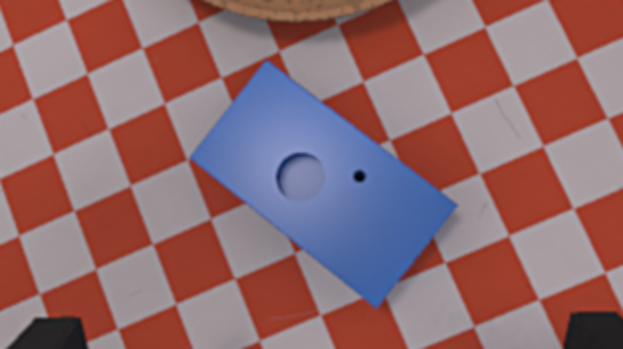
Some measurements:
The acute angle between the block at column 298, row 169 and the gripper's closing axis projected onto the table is 39°.
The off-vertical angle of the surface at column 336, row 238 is 90°.
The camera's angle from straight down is 10°.
